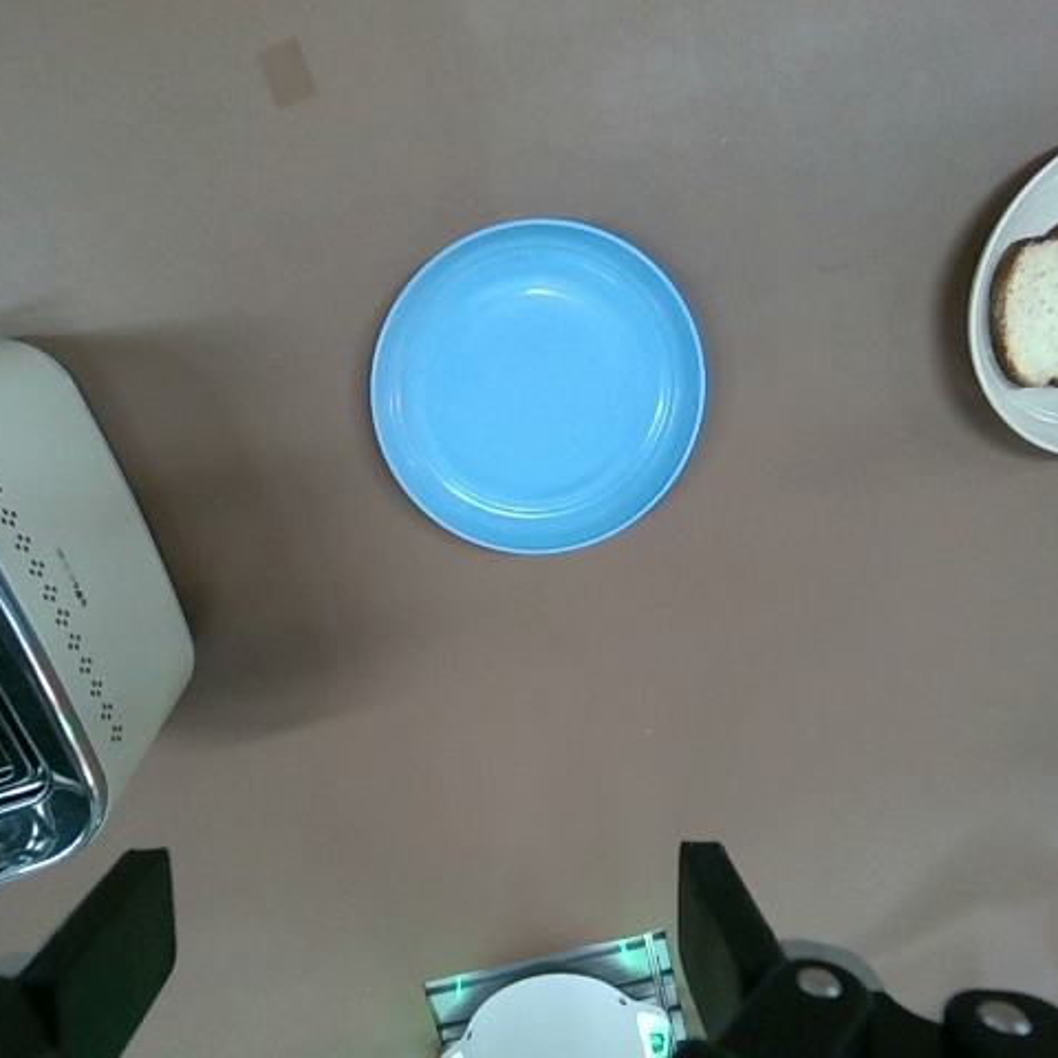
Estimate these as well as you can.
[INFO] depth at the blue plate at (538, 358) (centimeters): 51.5
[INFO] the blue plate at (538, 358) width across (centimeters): 19.8
